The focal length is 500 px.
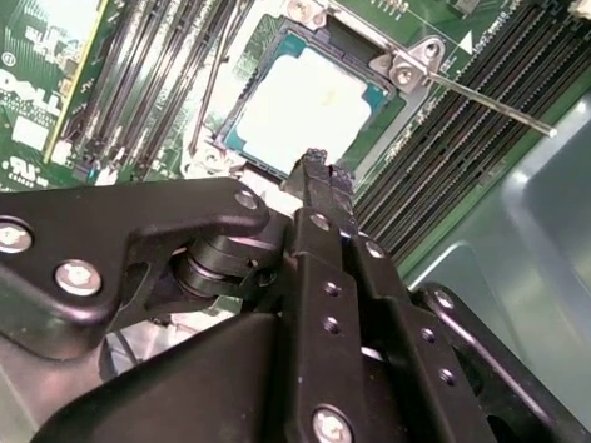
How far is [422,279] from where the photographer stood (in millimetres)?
242

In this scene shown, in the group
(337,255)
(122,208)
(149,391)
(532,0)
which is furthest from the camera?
(532,0)

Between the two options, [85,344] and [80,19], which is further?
[80,19]

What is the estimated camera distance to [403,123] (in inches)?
8.07

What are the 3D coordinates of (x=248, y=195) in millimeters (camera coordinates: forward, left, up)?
(116, 11, 6)

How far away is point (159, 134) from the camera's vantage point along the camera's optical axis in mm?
206

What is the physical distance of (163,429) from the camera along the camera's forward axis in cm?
5.8

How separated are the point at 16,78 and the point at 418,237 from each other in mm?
186

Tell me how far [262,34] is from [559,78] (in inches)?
4.49

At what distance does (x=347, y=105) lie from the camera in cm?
19.3

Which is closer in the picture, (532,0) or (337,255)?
(337,255)

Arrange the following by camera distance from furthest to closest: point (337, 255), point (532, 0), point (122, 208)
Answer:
1. point (532, 0)
2. point (337, 255)
3. point (122, 208)

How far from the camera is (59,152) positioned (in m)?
0.190

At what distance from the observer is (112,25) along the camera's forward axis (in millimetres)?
166

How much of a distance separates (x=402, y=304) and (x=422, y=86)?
120 millimetres

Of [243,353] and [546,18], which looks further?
[546,18]

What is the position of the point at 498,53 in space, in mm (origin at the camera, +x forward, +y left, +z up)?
(186, -75, 62)

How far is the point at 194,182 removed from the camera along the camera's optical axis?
0.356 feet

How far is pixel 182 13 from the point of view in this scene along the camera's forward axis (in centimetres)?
17.8

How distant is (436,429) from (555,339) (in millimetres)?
113

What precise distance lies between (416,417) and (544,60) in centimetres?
16.0

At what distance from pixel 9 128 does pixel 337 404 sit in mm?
199

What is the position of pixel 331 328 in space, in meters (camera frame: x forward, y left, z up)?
(0.084, -0.006, -0.018)
